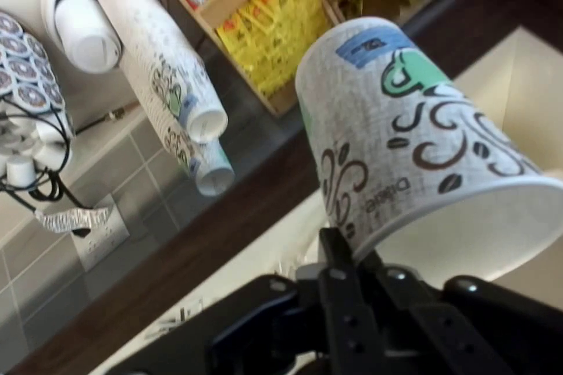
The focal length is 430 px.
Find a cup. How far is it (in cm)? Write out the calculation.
Location: (411, 128)
Edge pixels: (347, 240), (471, 101)
Size in the image = √((471 - 347)² + (240 - 101)²) = 186 px
Actual size ≈ 6.8 cm
Distance = focal length × actual size / size in the image = 430 × 6.8 / 186 = 15.7 cm
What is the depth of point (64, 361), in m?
0.404
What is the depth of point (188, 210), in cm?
79.2
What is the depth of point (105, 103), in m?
0.944
